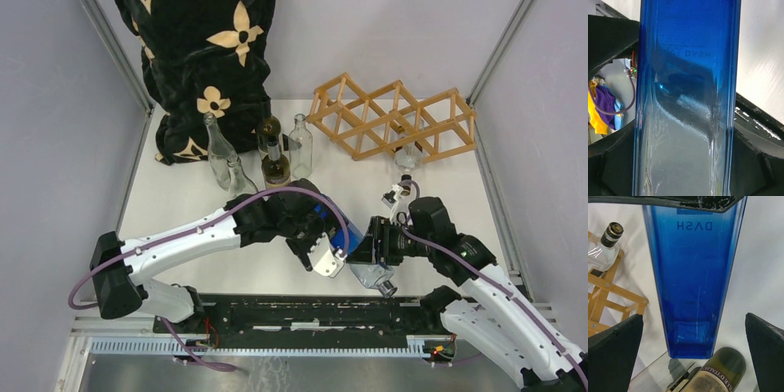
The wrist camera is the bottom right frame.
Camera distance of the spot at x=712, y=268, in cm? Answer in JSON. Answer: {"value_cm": 14.1}
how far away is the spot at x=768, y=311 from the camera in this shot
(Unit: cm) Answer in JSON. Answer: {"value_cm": 29.0}
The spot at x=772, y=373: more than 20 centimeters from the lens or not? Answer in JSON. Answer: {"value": false}
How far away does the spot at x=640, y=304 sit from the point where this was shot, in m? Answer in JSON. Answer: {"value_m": 0.497}
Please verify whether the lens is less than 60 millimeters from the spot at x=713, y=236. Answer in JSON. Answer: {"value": false}
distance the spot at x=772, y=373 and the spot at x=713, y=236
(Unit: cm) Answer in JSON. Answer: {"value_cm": 9.2}
